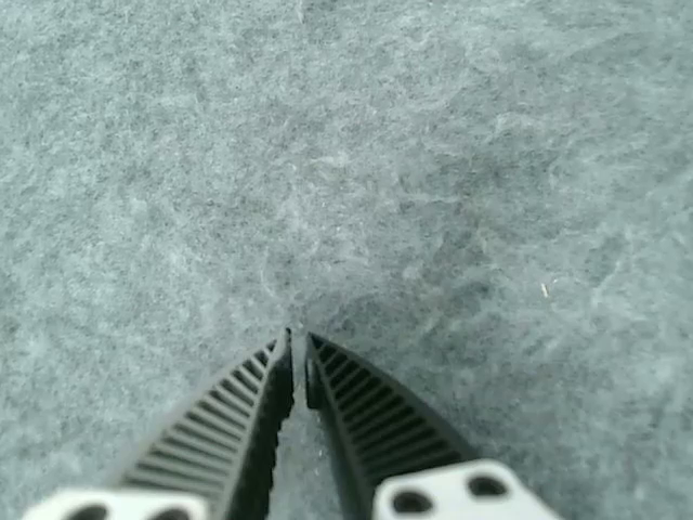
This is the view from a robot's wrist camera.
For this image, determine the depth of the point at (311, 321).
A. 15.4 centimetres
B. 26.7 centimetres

A

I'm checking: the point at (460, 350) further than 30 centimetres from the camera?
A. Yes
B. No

B

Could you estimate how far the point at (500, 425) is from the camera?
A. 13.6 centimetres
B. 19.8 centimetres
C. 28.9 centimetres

A

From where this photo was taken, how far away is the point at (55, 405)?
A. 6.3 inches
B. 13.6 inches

A

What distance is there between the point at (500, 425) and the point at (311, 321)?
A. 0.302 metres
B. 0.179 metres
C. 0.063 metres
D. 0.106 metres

C

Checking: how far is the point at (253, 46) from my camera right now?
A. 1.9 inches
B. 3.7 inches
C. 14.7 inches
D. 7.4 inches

D

